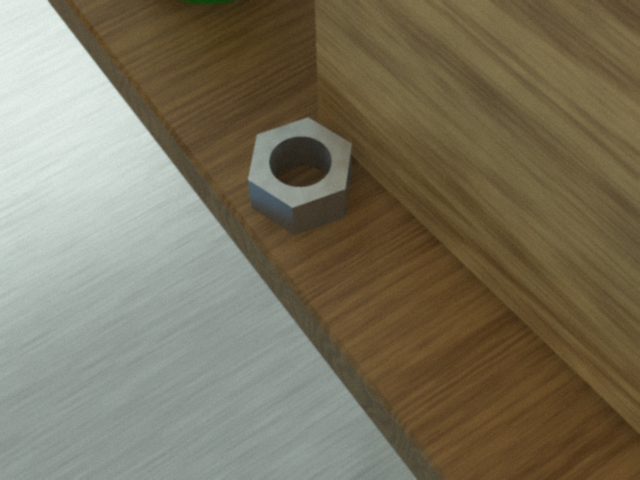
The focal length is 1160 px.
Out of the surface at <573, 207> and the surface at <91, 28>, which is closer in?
The surface at <573, 207>.
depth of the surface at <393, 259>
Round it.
18 inches.
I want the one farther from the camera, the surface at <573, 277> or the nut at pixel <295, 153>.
The nut at pixel <295, 153>.
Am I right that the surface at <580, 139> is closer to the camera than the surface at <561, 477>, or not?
Yes.
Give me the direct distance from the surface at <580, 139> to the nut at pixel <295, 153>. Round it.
6 inches.
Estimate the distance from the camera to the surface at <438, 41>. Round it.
15 inches.
